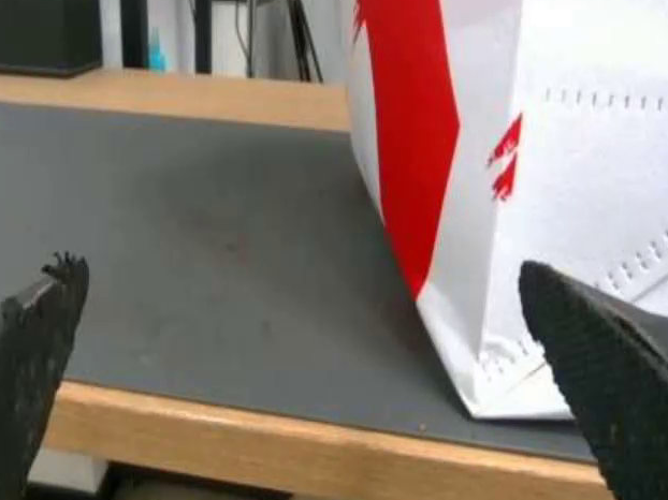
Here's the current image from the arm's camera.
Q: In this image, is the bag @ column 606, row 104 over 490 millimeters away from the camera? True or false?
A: False
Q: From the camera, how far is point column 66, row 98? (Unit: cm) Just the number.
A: 62.5
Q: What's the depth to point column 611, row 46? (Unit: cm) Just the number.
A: 20.6
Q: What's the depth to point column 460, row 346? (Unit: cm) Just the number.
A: 24.8
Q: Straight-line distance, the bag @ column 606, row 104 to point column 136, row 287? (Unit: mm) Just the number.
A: 242
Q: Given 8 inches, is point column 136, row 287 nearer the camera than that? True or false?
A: False
